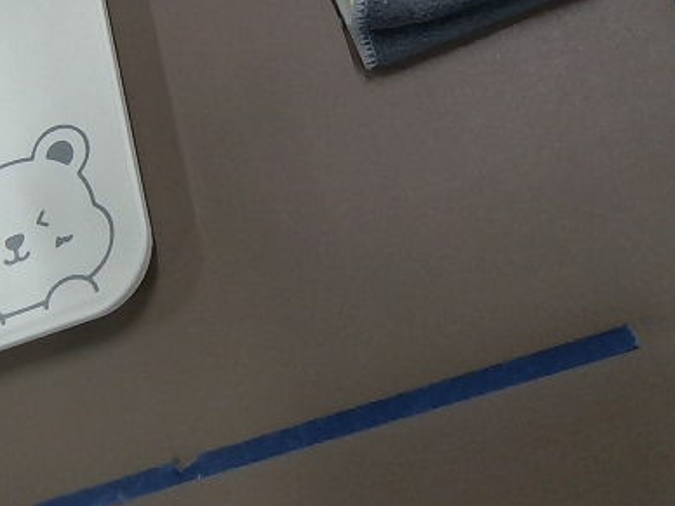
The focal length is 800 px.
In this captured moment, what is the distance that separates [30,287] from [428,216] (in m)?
0.19

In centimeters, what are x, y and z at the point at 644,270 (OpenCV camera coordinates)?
(12.1, 0.7, 32.2)

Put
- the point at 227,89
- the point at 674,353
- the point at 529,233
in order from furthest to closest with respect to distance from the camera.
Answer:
the point at 227,89, the point at 529,233, the point at 674,353

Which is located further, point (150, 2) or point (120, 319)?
point (150, 2)

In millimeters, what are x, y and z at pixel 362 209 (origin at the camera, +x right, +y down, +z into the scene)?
(11, -19, 354)

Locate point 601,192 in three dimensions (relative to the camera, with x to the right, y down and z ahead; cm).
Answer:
(10.8, -2.5, 33.1)

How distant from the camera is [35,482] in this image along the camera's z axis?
36.3 cm

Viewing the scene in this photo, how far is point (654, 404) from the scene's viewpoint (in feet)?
1.02

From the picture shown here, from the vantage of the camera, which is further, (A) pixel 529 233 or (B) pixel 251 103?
(B) pixel 251 103

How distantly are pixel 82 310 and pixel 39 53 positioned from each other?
0.14m

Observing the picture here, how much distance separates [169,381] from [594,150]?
0.681 ft

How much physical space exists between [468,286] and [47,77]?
0.24 metres

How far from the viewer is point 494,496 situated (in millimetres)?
318

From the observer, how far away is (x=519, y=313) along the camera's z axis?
12.97 inches

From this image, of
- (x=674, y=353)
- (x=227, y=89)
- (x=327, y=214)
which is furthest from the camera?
(x=227, y=89)

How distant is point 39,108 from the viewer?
40.3cm

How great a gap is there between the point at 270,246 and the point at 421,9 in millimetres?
124

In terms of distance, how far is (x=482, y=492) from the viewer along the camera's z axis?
1.047ft

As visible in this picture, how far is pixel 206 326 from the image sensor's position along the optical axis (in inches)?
14.16

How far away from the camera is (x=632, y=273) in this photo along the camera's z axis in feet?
1.06

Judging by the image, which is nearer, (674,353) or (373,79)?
(674,353)

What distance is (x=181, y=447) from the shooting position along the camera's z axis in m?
0.35

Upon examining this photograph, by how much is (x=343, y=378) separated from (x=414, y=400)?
0.03 metres
